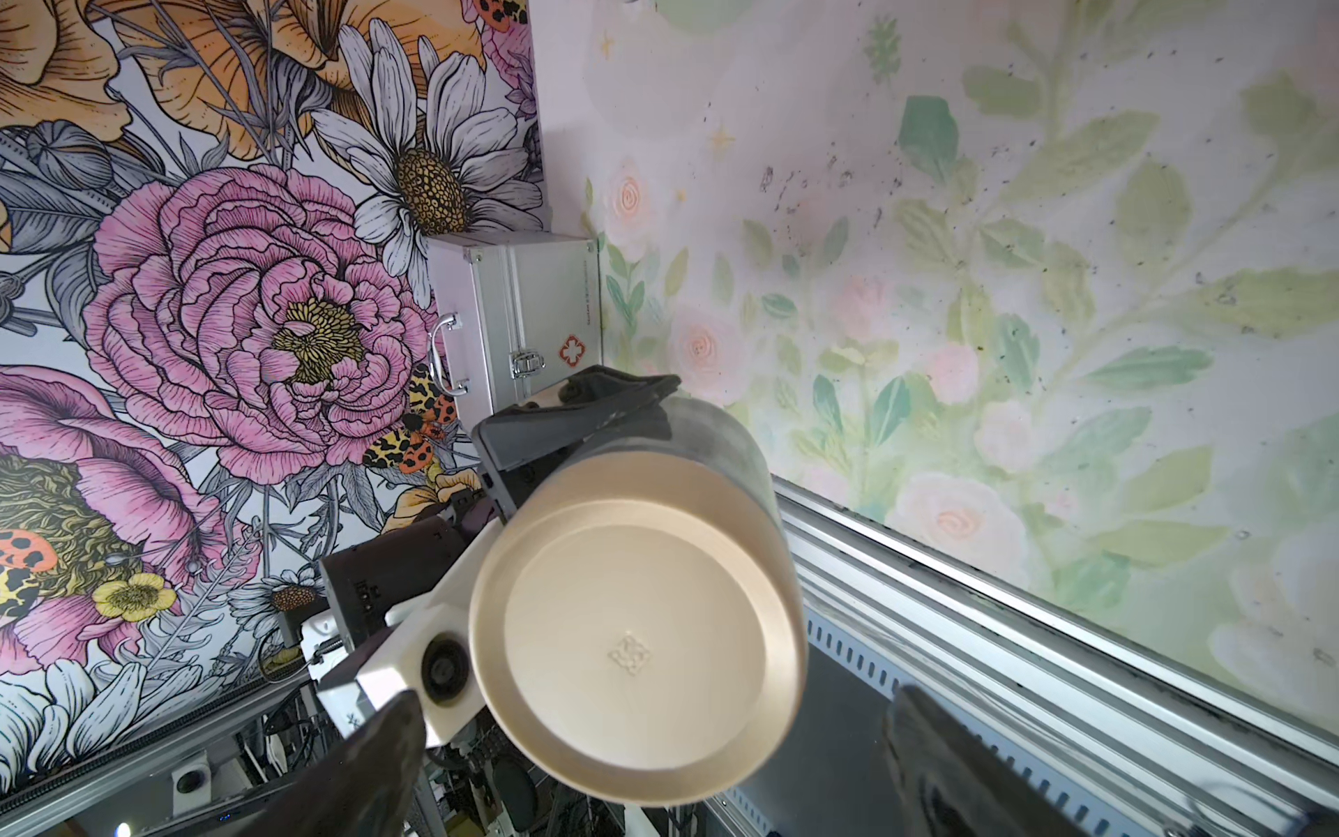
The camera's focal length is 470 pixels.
Query: Is the tan disc lid more than 4 inches wide, edge to edge? (Y/N)
Result: N.
